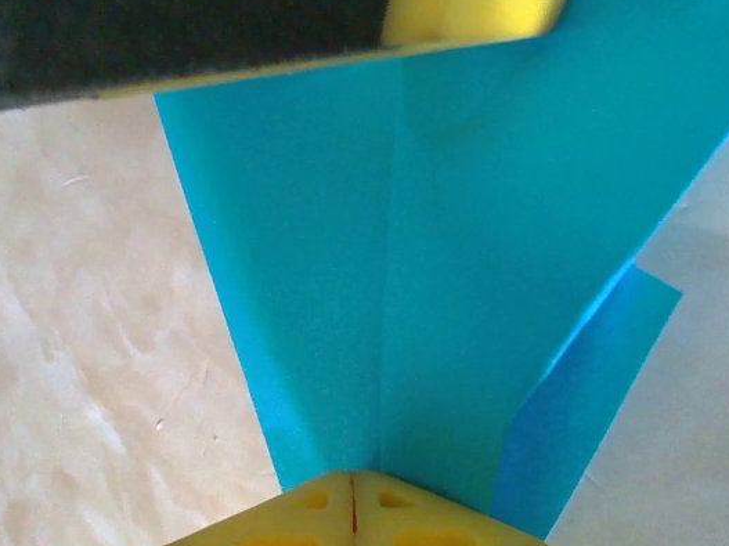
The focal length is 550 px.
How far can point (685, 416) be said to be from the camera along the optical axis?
2.80 inches

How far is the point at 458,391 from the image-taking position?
8.5 cm

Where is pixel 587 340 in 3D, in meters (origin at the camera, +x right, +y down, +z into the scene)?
(0.031, 0.010, 0.076)

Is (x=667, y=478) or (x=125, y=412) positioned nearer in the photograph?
(x=667, y=478)

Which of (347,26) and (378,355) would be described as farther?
(378,355)

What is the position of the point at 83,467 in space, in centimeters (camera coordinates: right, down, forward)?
(-7.1, 4.9, 13.3)

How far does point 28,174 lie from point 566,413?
0.470 feet

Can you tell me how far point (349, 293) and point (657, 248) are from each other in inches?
1.89

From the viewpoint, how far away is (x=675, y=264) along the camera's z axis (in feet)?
0.236

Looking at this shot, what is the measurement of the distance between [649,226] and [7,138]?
0.519 feet

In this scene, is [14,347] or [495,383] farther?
[14,347]

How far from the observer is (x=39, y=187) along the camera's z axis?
14.1cm

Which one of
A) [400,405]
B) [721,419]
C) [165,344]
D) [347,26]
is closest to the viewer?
[347,26]

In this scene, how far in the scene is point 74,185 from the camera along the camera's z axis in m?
0.133

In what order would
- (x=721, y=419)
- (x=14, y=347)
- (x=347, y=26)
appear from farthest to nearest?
(x=14, y=347)
(x=721, y=419)
(x=347, y=26)

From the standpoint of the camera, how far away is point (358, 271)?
0.311ft

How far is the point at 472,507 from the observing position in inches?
3.26

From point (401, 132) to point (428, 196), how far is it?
0.039 feet

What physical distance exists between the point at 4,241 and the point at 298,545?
0.427 feet

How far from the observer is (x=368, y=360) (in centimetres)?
9.4

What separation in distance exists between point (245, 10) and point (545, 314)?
0.184ft

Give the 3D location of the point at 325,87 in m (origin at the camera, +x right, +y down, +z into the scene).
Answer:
(-0.007, -0.033, 0.098)

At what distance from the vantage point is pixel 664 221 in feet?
0.237
